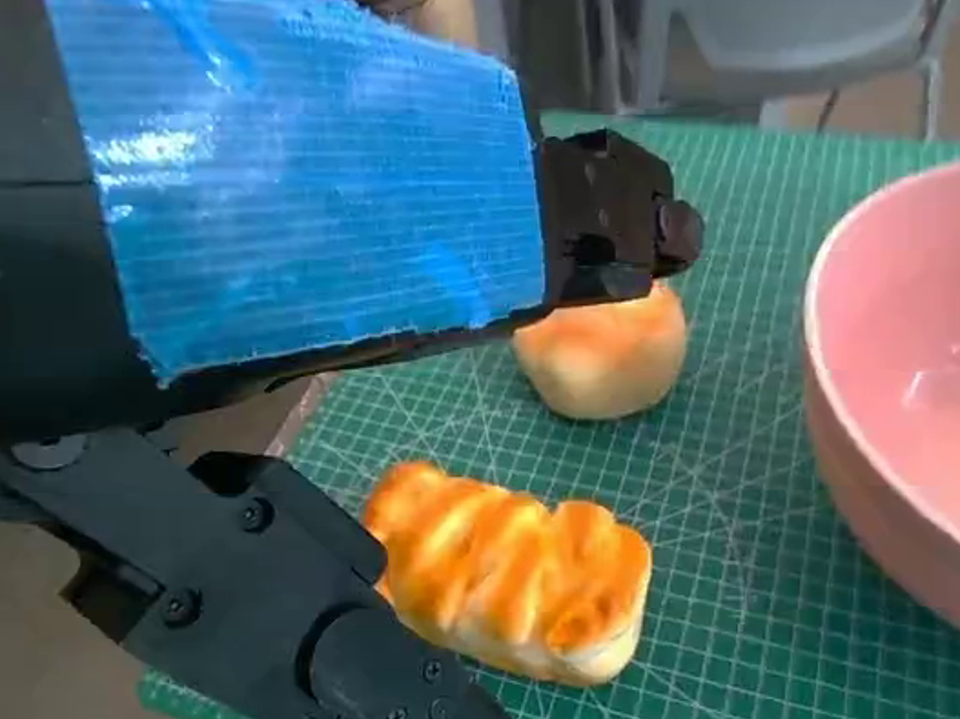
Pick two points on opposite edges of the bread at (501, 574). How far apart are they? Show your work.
Physical span ≈ 5.9 cm
Endpoints: (481, 659), (520, 494)
Apparent span = √((520 − 481)² + (659 − 494)²) = 170 px
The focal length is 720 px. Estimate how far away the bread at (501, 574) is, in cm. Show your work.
Depth = focal length × physical span / apparent span = 720 × 5.9 / 170 = 25.0 cm
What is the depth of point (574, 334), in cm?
30.3
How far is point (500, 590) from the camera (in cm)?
24.0
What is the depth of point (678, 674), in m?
0.255
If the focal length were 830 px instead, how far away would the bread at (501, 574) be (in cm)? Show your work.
Depth = focal length × physical span / apparent span = 830 × 5.9 / 170 = 28.8 cm
